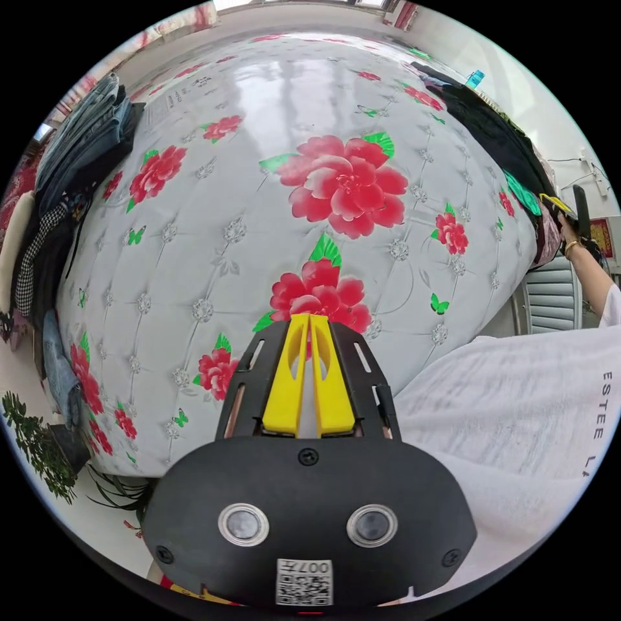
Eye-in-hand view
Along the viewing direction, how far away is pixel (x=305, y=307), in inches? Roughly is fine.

10 inches.

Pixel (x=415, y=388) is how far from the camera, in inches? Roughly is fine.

10 inches.

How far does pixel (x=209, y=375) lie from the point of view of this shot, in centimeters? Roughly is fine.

25 centimeters.

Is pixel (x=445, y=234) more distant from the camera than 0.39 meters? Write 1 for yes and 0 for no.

0

